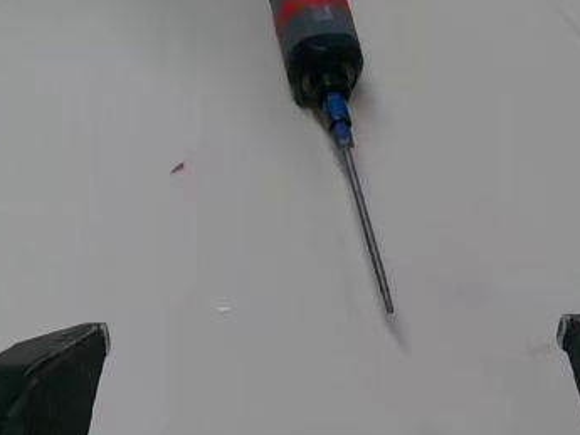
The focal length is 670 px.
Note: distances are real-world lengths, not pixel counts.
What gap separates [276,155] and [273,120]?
0.76 inches

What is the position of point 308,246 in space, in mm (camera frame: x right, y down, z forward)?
(7, 11, 256)

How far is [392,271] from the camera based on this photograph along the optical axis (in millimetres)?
255

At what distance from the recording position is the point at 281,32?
29.9cm

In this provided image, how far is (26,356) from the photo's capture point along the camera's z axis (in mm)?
78

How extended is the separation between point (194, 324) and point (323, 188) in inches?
3.17

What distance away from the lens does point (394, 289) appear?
0.820 ft

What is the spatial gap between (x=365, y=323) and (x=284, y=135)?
0.091m

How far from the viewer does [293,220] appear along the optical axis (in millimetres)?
261

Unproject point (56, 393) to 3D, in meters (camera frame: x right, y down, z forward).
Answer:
(-0.028, 0.021, 0.078)

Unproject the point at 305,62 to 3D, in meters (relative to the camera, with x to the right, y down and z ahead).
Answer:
(0.006, -0.065, 0.288)

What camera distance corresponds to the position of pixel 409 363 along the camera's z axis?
0.765ft

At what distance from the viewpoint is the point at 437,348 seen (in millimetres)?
238

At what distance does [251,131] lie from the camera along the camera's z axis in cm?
28.4

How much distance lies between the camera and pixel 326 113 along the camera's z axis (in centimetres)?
28.7
